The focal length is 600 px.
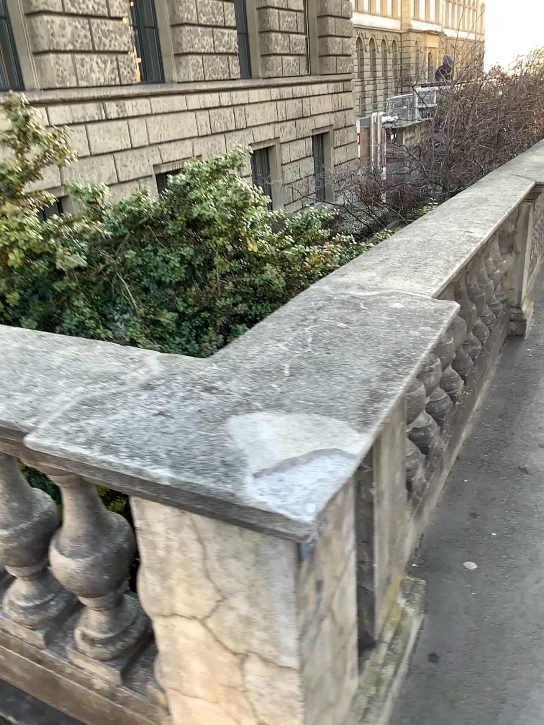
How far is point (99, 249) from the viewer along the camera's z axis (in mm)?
2748

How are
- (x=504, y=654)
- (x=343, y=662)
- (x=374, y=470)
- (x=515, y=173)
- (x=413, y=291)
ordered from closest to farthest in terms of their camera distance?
(x=343, y=662) → (x=374, y=470) → (x=413, y=291) → (x=504, y=654) → (x=515, y=173)

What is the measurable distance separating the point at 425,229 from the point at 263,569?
170cm

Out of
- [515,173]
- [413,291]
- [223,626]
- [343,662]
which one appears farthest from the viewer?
[515,173]

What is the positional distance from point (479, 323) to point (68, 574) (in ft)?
9.14

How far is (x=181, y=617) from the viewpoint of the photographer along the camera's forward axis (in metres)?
1.23

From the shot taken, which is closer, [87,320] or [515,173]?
[87,320]

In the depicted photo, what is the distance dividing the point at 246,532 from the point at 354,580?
1.98ft

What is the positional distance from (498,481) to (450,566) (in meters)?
0.60

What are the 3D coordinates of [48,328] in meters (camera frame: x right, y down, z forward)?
(-0.98, -0.11, 2.64)

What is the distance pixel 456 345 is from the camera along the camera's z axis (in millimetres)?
2992

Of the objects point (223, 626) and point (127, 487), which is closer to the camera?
point (127, 487)

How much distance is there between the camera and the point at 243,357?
4.00 ft

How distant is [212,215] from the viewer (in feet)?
8.63

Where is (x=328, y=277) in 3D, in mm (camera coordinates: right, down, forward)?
(168, -224, 1742)

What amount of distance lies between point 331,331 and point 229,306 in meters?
1.56

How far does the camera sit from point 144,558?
3.97 ft

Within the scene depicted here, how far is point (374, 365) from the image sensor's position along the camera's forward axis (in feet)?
3.82

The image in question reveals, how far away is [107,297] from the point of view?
2.81m

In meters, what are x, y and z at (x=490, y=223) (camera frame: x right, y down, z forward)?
(0.87, -0.52, 2.39)

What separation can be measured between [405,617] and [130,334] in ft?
5.48

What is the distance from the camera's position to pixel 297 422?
3.18 ft

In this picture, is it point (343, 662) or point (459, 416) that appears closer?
point (343, 662)
